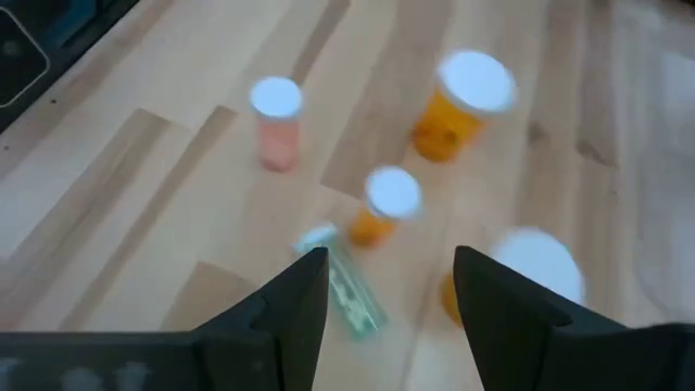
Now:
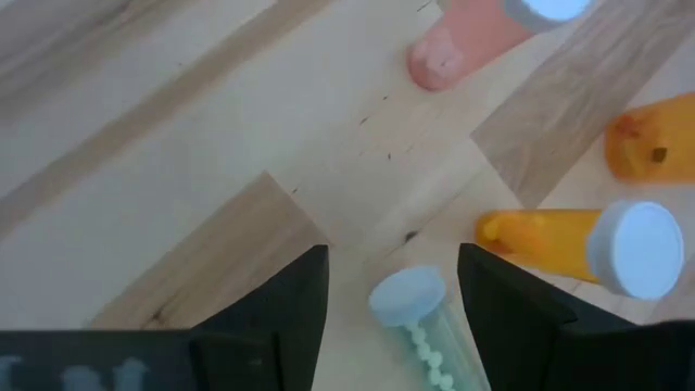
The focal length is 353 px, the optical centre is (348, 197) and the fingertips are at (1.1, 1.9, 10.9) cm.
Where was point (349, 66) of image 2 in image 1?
[228, 180]
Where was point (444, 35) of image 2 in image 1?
[272, 140]
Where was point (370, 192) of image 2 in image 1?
[271, 242]
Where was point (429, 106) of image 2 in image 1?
[287, 178]
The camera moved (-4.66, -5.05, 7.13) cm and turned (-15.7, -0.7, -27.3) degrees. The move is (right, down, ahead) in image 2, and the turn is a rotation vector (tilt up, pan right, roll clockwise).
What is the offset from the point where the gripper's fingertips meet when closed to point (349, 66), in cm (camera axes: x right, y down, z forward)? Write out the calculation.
Match in image 1: (228, 180)
Lens distortion: small
Corrected for the turn = (228, 180) rotated by (15.7, 0.7, 27.3) degrees = (270, 26)
Shift in x = 270 - 349 = -79 px
Pixels from centre = 270 - 348 = -78 px
Depth = (focal length * move right - pixels from centre * move ahead) / shift = (353 * (-4.66) - (-78) * 7.13) / (-79) = (-1644.98 - (-556.14)) / (-79) = -1088.84 / (-79) = 13.8 cm
Right of the camera = (x - centre x) * depth / focal length = (349 - 348) * 13.8 / 353 = 0.0 cm
Down from the camera = (y - centre y) * depth / focal length = (66 - 197) * 13.8 / 353 = -5.1 cm
From the fingertips = (right, down, depth) - fingertips = (0.0, -5.1, 13.8) - (1.1, 1.9, 10.9) = (-1.1, -7.0, 2.9) cm
Between the fingers? no
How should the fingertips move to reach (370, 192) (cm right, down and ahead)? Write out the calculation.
Match in image 1: (271, 242)
Lens distortion: small
Corrected for the turn = (271, 242) rotated by (15.7, 0.7, 27.3) degrees = (285, 108)
Shift in x = 285 - 370 = -85 px
Pixels from centre = 285 - 348 = -63 px
Depth = (focal length * move right - pixels from centre * move ahead) / shift = (353 * (-4.66) - (-63) * 7.13) / (-85) = (-1644.98 - (-449.19)) / (-85) = -1195.79 / (-85) = 14.1 cm
Right of the camera = (x - centre x) * depth / focal length = (370 - 348) * 14.1 / 353 = 0.9 cm
Down from the camera = (y - centre y) * depth / focal length = (192 - 197) * 14.1 / 353 = -0.2 cm
From the fingertips = (right, down, depth) - fingertips = (0.9, -0.2, 14.1) - (1.1, 1.9, 10.9) = (-0.2, -2.1, 3.2) cm
Between the fingers? no
